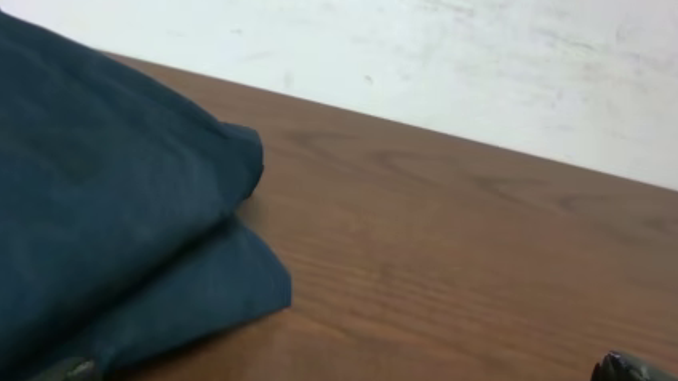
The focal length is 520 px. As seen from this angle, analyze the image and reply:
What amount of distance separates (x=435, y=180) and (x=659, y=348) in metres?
0.236

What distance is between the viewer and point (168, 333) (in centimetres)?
23.7

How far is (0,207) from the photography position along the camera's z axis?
162mm

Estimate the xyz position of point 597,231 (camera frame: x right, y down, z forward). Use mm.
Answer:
(257, 41, 509)

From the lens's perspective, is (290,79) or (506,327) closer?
(506,327)

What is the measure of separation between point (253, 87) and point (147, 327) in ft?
1.342

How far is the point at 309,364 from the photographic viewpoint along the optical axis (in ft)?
0.977

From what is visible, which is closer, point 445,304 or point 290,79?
point 445,304

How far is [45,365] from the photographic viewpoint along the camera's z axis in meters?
0.179

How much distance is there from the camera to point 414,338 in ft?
1.096

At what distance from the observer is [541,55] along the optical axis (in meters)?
0.561

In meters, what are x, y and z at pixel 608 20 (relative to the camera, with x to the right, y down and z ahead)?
(0.283, -0.179, 0.539)

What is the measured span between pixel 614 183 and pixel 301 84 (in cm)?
39.3

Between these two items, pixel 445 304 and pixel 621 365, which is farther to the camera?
pixel 445 304

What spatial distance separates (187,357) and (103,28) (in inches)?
16.69

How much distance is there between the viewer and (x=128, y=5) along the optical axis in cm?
55.2

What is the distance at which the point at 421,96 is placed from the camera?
592 millimetres

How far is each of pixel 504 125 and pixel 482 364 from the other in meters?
0.350

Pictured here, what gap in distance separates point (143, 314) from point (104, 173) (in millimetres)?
63

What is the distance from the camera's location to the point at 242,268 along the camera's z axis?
0.290 metres

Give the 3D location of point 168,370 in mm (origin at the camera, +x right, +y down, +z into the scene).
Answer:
(-90, 95, 273)

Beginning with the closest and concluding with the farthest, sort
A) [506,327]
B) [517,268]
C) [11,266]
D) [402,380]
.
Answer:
[11,266] → [402,380] → [506,327] → [517,268]

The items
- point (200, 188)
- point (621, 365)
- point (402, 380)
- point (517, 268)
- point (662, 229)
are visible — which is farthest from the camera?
point (662, 229)
